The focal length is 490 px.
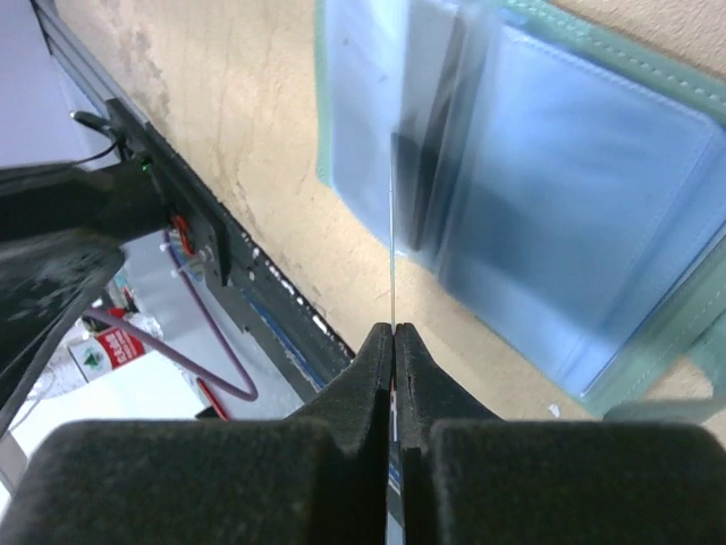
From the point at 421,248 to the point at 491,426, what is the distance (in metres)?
0.155

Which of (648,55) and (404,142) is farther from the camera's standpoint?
(404,142)

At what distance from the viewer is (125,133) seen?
1.502 ft

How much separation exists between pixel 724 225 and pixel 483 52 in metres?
0.071

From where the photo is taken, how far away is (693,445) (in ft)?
0.103

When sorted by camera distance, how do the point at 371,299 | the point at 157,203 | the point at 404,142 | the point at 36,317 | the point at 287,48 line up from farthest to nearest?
1. the point at 157,203
2. the point at 371,299
3. the point at 287,48
4. the point at 404,142
5. the point at 36,317

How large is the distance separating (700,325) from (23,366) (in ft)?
0.556

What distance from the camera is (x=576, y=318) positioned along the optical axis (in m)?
0.137

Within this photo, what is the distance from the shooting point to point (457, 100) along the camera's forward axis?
140mm

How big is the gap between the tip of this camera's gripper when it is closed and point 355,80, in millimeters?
88

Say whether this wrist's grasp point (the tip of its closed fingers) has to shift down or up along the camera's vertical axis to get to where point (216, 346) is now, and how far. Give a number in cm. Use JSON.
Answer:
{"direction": "down", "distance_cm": 6.5}

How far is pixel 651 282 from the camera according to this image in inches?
4.49

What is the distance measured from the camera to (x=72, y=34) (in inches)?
19.72

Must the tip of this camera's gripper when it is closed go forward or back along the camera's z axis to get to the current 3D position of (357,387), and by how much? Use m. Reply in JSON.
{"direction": "back", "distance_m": 0.057}

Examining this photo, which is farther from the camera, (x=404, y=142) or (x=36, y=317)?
(x=404, y=142)

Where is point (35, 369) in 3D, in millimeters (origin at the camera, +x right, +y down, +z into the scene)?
(-83, 25, 131)

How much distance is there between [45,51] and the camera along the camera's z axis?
587mm

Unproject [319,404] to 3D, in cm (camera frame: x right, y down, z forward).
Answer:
(-0.7, 2.3, 8.6)

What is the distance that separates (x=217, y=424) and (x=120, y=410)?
94.5 centimetres

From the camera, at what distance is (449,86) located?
14.0 cm

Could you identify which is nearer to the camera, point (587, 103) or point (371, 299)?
point (587, 103)

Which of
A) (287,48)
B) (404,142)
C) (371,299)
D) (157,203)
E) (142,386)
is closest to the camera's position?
(404,142)

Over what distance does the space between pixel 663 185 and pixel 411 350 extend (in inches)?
2.63

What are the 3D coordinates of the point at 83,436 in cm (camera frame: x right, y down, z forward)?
(-1.9, 1.1, 3.5)

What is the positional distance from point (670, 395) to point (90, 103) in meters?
0.595

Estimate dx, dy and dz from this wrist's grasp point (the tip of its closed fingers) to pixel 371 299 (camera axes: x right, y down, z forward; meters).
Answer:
(-0.005, -0.004, 0.102)

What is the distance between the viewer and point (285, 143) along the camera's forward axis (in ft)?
0.828
